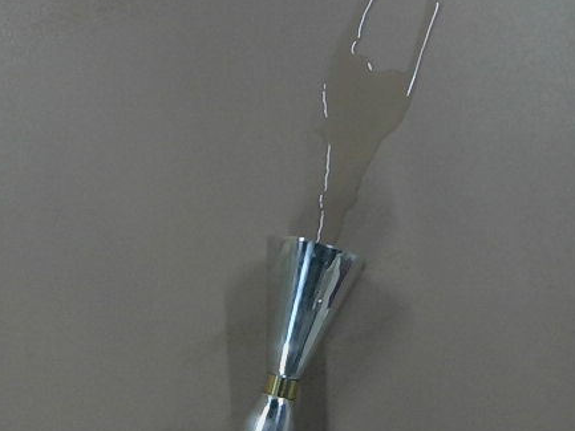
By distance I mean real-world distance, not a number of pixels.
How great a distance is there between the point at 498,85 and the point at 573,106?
4.2 cm

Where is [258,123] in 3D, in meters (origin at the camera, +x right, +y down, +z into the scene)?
(-0.015, -0.048, 0.324)

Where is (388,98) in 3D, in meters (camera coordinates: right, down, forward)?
(0.054, -0.063, 0.328)

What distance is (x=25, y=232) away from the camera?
310mm

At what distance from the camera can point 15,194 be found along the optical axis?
31.4 cm

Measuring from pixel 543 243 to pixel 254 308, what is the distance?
151mm

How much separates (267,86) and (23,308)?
16.5 centimetres

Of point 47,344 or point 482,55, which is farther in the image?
point 482,55

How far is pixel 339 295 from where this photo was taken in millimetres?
296

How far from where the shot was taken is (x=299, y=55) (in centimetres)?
33.3

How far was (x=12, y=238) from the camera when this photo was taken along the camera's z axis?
1.015 feet

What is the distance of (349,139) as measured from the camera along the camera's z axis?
0.323 meters

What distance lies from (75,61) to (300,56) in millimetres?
120

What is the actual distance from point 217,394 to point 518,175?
0.189 metres

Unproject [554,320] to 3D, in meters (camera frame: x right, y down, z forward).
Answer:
(0.133, 0.052, 0.303)

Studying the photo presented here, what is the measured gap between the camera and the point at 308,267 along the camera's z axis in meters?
0.279

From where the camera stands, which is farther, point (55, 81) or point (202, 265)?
point (55, 81)

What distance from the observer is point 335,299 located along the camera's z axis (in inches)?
11.58

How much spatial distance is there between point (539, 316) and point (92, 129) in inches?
9.68

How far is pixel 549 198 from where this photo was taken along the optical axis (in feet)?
1.041
